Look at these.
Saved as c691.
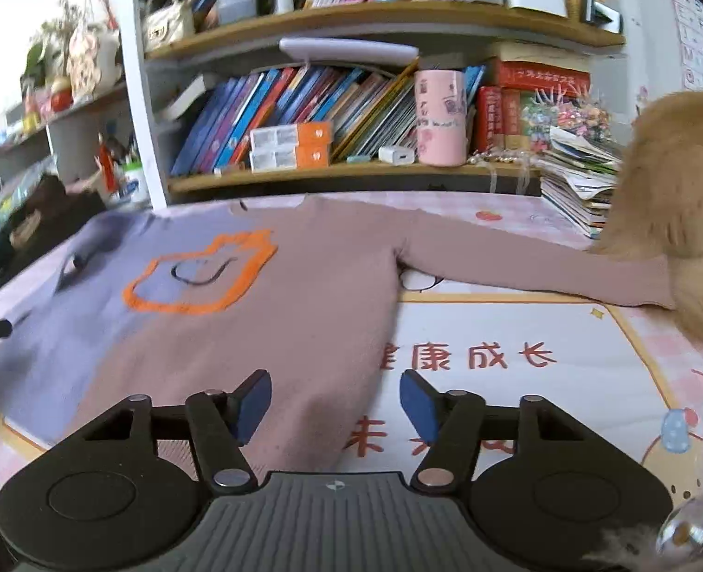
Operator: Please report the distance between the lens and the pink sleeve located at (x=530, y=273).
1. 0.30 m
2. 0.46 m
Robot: 1
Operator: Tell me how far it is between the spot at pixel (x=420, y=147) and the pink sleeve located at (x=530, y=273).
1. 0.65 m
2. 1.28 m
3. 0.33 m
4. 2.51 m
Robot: 3
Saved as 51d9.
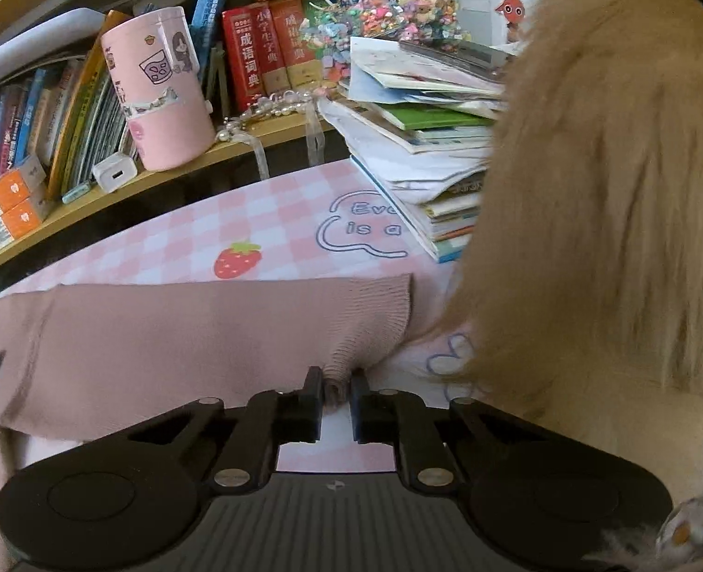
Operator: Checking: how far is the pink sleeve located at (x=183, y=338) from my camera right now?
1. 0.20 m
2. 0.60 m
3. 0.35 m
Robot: 1
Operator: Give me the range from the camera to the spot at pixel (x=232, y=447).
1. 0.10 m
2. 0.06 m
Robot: 2
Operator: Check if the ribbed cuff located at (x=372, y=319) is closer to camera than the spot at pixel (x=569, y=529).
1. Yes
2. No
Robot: 2
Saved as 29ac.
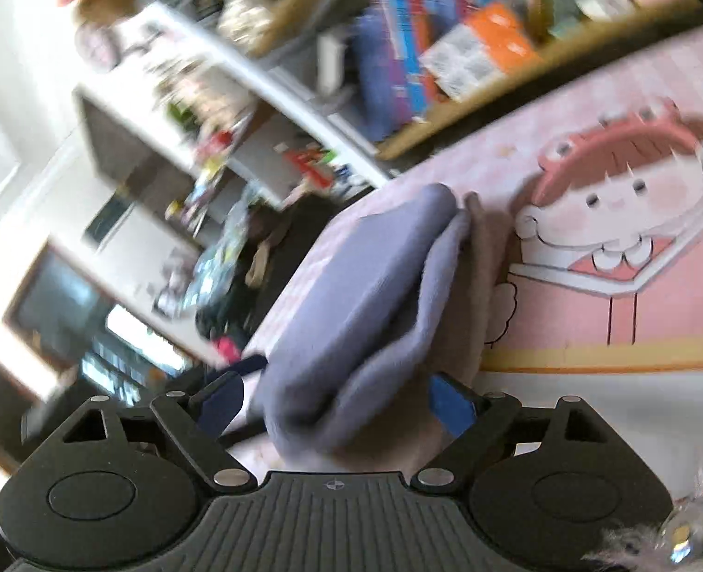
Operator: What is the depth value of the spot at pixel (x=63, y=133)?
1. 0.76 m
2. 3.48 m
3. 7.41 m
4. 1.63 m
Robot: 4
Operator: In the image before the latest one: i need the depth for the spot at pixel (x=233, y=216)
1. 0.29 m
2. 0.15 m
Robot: 1
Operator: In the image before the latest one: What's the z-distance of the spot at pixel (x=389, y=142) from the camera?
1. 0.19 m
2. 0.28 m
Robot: 1
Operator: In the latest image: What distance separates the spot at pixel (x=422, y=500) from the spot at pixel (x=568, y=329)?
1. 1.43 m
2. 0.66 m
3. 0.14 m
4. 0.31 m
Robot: 3
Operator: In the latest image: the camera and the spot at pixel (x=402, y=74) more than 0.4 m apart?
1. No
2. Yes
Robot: 2
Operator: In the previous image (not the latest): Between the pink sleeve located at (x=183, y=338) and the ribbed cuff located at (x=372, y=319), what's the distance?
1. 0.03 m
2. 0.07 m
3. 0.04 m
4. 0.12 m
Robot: 4
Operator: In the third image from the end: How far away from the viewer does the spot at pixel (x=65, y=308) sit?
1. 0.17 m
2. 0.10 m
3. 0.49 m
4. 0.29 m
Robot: 4
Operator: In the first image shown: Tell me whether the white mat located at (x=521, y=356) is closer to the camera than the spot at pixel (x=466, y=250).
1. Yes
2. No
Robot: 1
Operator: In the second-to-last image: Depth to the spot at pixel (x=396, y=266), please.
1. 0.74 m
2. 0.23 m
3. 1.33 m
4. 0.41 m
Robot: 2
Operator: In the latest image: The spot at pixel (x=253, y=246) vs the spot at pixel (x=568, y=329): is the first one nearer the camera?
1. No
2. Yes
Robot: 1
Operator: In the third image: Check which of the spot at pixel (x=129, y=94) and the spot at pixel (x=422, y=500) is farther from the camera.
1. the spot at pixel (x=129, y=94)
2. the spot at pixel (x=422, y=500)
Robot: 1
